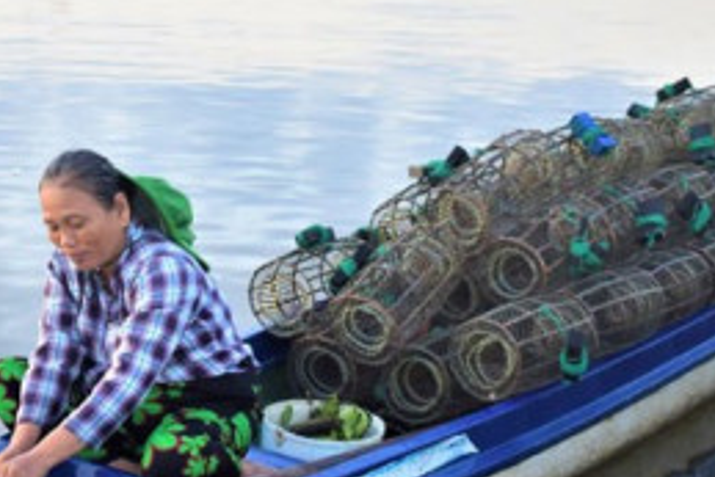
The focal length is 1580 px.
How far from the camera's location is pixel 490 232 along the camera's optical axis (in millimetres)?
7864

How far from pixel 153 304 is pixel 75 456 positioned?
0.73 m

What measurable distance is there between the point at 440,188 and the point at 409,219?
0.23 metres

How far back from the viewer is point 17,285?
996cm

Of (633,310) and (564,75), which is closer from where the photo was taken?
(633,310)

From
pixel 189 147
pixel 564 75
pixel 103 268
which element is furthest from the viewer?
pixel 564 75

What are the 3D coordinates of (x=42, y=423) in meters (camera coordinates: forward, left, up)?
(5.89, 1.18, -0.70)

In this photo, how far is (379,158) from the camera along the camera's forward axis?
45.9ft

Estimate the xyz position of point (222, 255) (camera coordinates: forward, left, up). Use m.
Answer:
(10.84, 0.93, -0.11)

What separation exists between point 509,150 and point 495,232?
0.71m

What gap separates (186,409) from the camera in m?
5.95

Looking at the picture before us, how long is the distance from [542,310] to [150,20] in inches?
654

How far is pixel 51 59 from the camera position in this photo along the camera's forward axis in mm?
18987

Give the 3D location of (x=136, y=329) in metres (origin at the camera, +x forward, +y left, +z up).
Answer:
(5.61, 0.79, -0.33)

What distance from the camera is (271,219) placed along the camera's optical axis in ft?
38.6

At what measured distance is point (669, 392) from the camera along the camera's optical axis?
8116 millimetres

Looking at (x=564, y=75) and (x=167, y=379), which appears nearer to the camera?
(x=167, y=379)

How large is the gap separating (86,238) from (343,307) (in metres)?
2.00

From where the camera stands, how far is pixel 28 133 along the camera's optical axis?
14.5 metres

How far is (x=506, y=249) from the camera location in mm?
7783

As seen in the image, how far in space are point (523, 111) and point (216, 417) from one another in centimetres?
1094

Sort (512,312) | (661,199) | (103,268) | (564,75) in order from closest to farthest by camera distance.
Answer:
1. (103,268)
2. (512,312)
3. (661,199)
4. (564,75)
